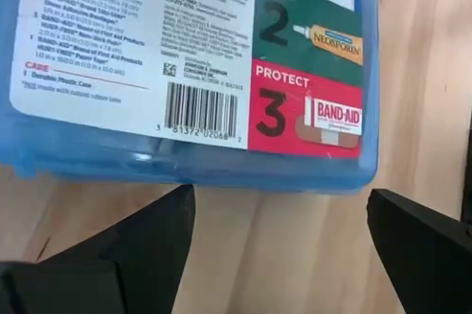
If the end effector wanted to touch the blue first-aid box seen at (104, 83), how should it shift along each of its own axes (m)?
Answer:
0.054 left, 0.041 up, 0.004 back
